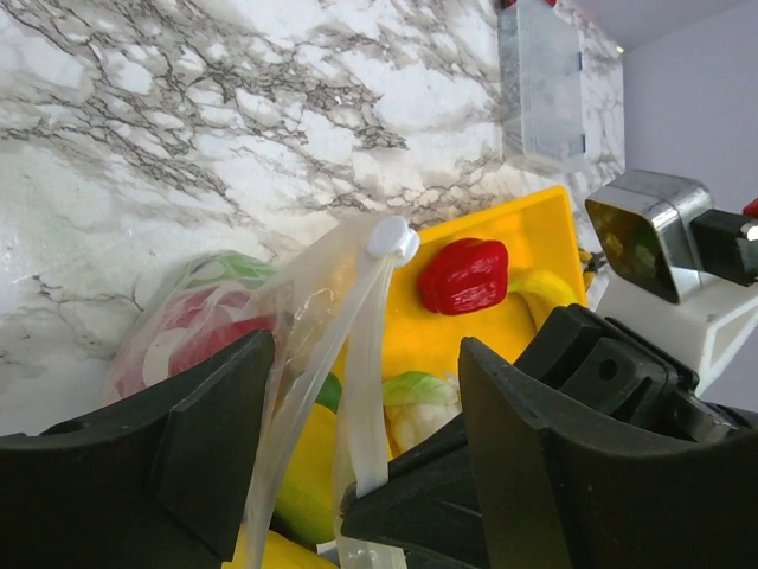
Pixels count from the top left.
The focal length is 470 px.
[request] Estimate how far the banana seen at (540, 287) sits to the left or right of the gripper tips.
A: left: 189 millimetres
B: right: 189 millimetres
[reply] B: right: 189 millimetres
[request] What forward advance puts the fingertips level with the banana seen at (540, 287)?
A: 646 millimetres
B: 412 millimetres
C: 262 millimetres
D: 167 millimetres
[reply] C: 262 millimetres
